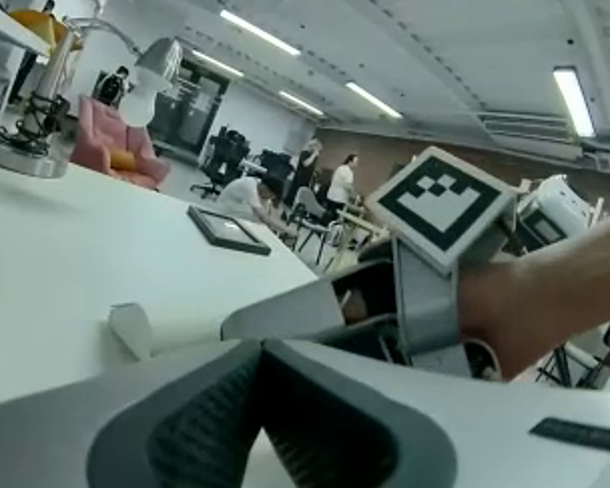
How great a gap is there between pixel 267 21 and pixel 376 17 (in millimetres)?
1818

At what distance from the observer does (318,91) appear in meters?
4.411

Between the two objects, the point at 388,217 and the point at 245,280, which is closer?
the point at 388,217

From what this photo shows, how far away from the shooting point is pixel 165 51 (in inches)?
11.78

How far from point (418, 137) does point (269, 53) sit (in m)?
2.717

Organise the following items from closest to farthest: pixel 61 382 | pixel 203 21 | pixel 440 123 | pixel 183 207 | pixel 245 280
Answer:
1. pixel 61 382
2. pixel 245 280
3. pixel 183 207
4. pixel 203 21
5. pixel 440 123

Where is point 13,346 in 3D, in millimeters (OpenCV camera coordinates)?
(-157, 66, 123)

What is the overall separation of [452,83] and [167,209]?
13.213 ft

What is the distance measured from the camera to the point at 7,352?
118 millimetres

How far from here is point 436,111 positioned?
428.9 centimetres

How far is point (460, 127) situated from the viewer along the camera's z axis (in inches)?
171.21

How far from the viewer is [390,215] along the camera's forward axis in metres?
0.169

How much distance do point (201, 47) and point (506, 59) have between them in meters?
4.056

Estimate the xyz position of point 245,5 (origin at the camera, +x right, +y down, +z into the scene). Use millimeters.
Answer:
(-708, -3152, 3181)

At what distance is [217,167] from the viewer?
4.123 metres

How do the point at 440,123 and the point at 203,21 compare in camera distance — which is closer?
the point at 203,21

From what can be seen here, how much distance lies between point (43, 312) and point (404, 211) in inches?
9.24

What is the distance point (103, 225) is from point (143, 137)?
2108 mm

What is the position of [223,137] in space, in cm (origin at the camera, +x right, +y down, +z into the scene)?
(-117.2, -153.9, 409.7)

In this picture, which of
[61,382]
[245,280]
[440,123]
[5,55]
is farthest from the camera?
[440,123]

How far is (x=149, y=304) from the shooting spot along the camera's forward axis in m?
0.236

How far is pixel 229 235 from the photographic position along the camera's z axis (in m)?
0.470

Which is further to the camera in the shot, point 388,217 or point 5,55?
point 5,55
